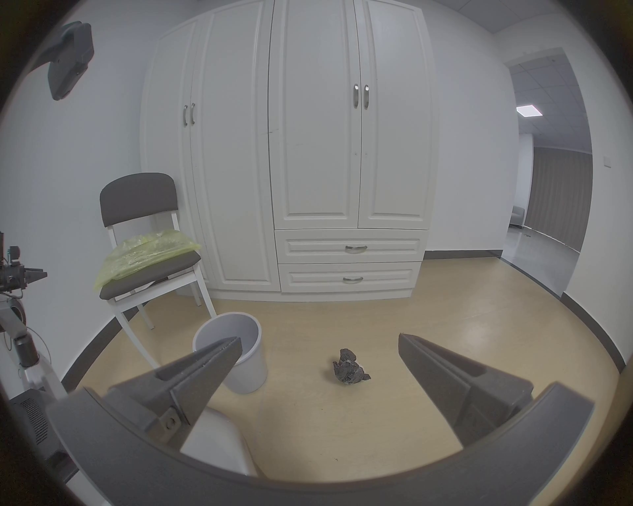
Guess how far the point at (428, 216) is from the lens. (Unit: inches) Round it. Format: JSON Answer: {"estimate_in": 30}
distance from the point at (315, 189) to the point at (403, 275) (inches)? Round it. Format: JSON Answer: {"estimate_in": 26}
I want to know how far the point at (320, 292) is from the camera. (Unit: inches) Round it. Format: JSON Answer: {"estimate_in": 37}
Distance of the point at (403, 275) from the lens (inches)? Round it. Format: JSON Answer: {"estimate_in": 36}
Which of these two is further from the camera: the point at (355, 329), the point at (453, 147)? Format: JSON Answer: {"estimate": "point at (453, 147)"}
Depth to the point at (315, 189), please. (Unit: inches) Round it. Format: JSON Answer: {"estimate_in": 29}
